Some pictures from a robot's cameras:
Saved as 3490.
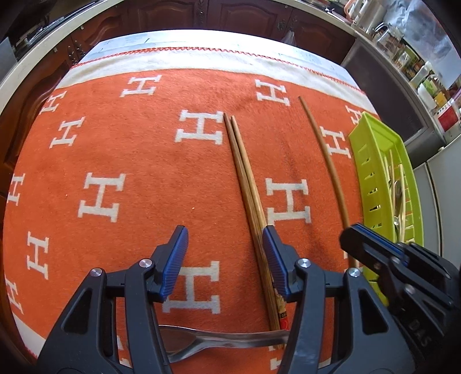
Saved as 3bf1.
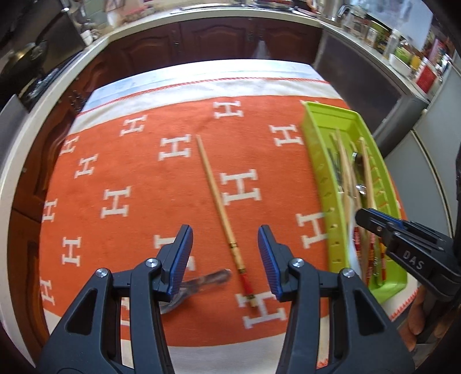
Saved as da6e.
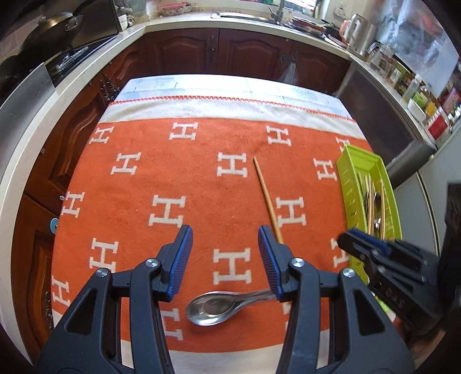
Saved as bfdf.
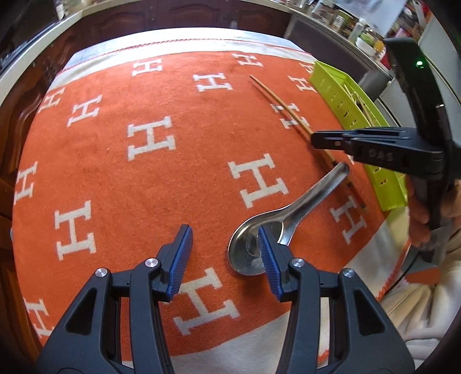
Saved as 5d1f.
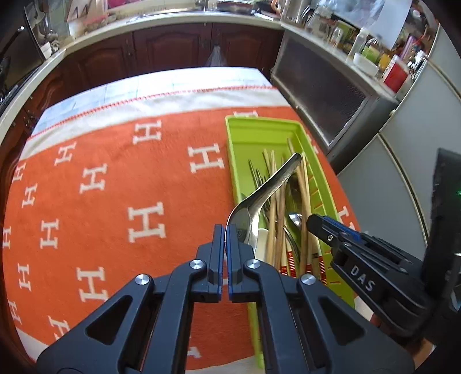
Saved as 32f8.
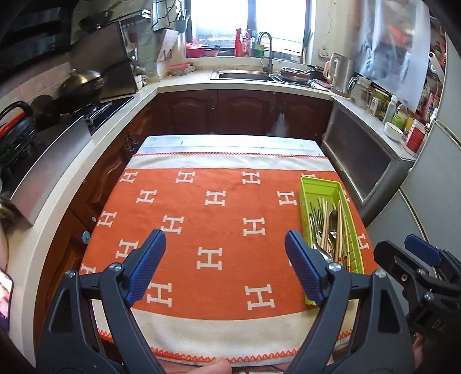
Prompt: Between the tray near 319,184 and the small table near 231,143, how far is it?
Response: Around 0.319 m.

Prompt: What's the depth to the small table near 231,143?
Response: 0.594 m or so.

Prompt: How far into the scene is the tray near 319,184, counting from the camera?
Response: About 0.409 m from the camera.

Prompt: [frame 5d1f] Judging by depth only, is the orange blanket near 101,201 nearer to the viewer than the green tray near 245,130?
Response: yes

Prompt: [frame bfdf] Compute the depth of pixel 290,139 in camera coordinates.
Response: I'd say 0.191 m.

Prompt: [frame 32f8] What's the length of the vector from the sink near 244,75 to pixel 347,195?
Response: Roughly 1.063 m.

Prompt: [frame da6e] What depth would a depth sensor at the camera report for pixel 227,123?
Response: It's 0.320 m away.

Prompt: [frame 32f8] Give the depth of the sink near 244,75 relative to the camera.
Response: 1.098 m, roughly.

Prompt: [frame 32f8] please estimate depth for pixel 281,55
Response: 1.218 m.

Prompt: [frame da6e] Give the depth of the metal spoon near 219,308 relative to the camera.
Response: Estimated at 0.167 m.

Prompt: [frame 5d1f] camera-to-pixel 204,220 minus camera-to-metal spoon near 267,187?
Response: By about 0.049 m.

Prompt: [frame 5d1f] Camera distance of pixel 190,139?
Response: About 0.262 m from the camera.

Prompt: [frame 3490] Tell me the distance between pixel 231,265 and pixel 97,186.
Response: Around 0.139 m.

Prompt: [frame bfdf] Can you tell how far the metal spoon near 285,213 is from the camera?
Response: Its depth is about 0.137 m.

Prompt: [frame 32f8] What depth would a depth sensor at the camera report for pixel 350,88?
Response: Its depth is about 0.859 m.

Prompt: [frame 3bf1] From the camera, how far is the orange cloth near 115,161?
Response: 0.246 m.

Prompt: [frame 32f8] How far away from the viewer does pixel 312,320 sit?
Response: I'd estimate 0.208 m.

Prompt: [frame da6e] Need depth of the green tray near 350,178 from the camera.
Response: 0.246 m from the camera.

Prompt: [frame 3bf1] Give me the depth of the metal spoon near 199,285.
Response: About 0.163 m from the camera.

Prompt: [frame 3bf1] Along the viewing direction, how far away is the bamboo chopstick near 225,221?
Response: 0.200 m.

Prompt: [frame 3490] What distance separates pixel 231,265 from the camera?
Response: Its depth is about 0.129 m.

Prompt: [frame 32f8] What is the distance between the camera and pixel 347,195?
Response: That's 0.425 m.

